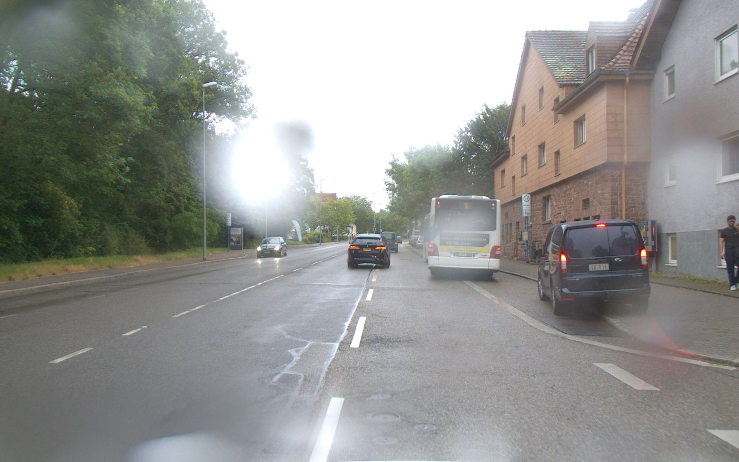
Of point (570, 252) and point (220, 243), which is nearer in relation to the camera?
point (570, 252)

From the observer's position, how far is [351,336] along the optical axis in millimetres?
9693

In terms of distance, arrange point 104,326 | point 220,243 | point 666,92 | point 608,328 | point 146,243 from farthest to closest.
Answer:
point 220,243 > point 146,243 > point 666,92 > point 608,328 > point 104,326

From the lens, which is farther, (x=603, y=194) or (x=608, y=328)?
(x=603, y=194)

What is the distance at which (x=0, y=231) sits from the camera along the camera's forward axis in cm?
2458

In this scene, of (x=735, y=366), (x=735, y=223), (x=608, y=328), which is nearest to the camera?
(x=735, y=366)

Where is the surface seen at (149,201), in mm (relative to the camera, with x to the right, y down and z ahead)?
(-14744, -1869, 42710)

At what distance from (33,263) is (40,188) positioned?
2885 mm

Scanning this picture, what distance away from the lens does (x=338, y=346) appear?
8695 mm

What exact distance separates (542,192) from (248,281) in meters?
18.7

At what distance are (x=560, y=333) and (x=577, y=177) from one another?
707 inches

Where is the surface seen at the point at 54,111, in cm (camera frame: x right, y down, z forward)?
(-1154, -416, 2342)

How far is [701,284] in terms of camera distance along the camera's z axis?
16741 mm

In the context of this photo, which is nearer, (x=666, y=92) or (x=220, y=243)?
(x=666, y=92)

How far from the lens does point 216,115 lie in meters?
55.0

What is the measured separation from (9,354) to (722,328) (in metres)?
10.3

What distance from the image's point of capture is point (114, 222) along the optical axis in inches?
1478

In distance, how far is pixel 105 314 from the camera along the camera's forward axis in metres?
12.0

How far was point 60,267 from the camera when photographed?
2454 cm

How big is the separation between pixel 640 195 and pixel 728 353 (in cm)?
1562

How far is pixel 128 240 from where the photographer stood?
37586 mm

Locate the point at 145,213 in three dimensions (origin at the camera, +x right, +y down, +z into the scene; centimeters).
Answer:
(-1589, -121, 4528)

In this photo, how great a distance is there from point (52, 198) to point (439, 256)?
681 inches
